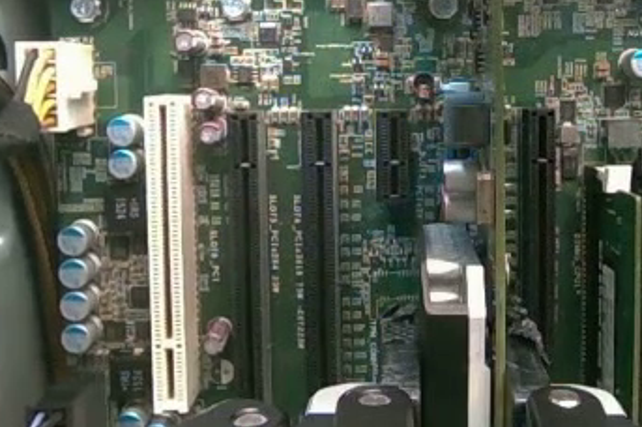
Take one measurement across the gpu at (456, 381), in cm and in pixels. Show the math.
Physical size ≈ 1.2 cm
Edges: (419, 383), (488, 381)
Size in pixels = √((488 − 419)² + (383 − 381)²) = 69 px
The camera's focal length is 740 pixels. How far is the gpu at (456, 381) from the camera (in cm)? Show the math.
Depth = focal length × physical size ÷ size in pixels = 740 × 1.2 ÷ 69 = 12.9 cm
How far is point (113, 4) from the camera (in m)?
0.206
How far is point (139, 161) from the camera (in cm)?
20.3
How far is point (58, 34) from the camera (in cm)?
20.6
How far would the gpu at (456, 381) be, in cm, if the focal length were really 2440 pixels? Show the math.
Depth = focal length × physical size ÷ size in pixels = 2440 × 1.2 ÷ 69 = 42.4 cm
